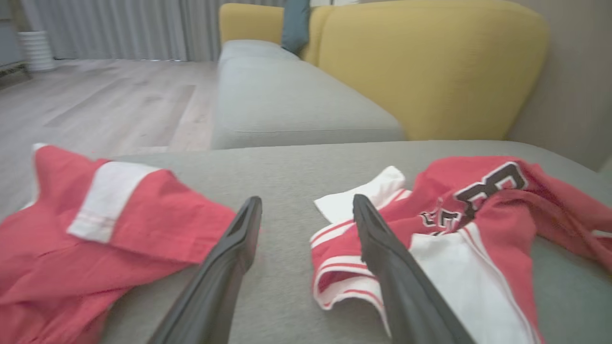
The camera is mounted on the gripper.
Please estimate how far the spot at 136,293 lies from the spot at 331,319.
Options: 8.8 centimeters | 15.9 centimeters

15.9 centimeters

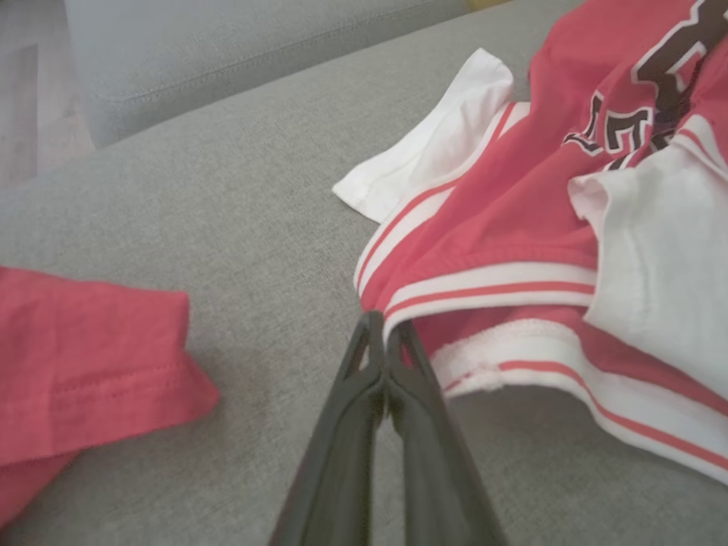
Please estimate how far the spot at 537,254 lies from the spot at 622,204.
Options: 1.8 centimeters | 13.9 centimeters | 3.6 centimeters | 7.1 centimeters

3.6 centimeters

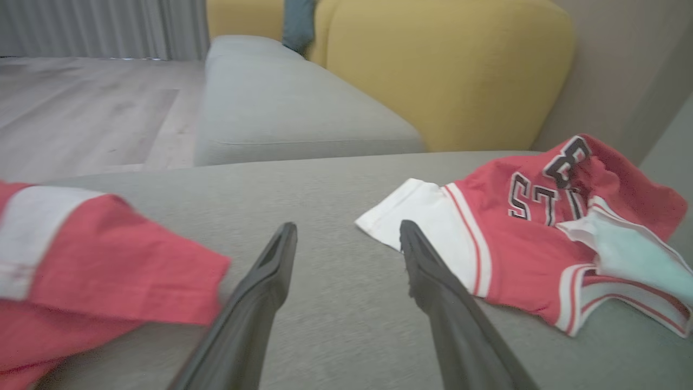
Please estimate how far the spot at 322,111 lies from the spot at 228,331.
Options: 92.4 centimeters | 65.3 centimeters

65.3 centimeters

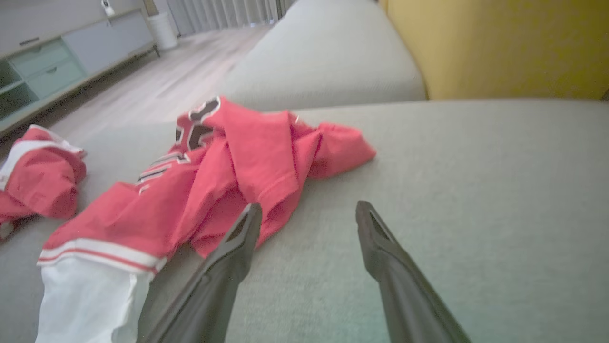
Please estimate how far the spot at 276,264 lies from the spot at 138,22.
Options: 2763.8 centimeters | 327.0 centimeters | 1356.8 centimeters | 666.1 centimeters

327.0 centimeters

